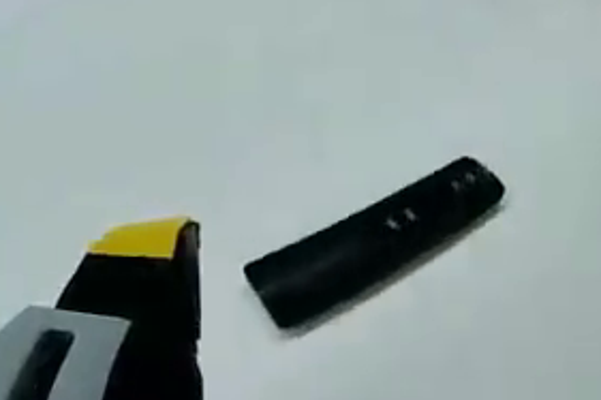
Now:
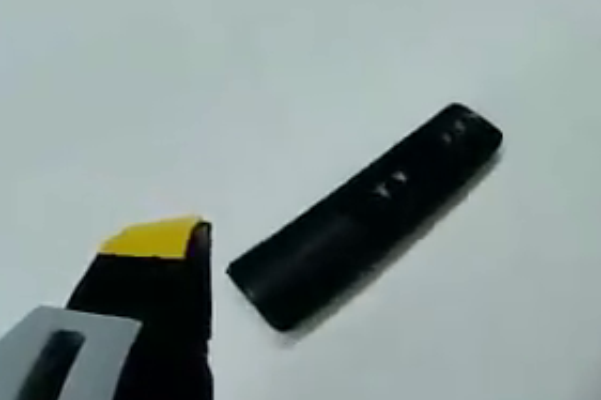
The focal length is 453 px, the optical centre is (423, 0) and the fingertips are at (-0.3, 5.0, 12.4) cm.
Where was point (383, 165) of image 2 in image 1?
[395, 202]
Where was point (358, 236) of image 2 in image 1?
[366, 258]
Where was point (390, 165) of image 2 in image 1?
[401, 203]
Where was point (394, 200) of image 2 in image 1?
[402, 232]
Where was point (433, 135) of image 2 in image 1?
[443, 181]
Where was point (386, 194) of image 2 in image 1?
[395, 226]
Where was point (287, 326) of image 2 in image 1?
[289, 324]
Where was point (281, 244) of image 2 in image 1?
[297, 254]
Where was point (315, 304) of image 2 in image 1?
[318, 309]
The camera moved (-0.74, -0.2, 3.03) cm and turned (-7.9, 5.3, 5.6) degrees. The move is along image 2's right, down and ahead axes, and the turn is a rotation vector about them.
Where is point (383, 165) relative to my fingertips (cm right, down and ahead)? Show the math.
In image 1: (395, 202)
Lens distortion: too large to triangulate
Estimated depth ≈ 20.7 cm
Right of the camera ≈ -1.9 cm
Down from the camera ≈ 7.9 cm
Offset = (right, down, depth) − fingertips = (-1.9, 7.9, 20.7) − (-0.3, 5.0, 12.4) = (-1.6, 2.9, 8.3) cm
Between the fingers? no
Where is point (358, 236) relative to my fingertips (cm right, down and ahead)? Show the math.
In image 1: (366, 258)
Lens distortion: too large to triangulate
Estimated depth ≈ 17.3 cm
Right of the camera ≈ -2.8 cm
Down from the camera ≈ 10.0 cm
Offset = (right, down, depth) − fingertips = (-2.8, 10.0, 17.3) − (-0.3, 5.0, 12.4) = (-2.5, 5.0, 4.9) cm
Between the fingers? no
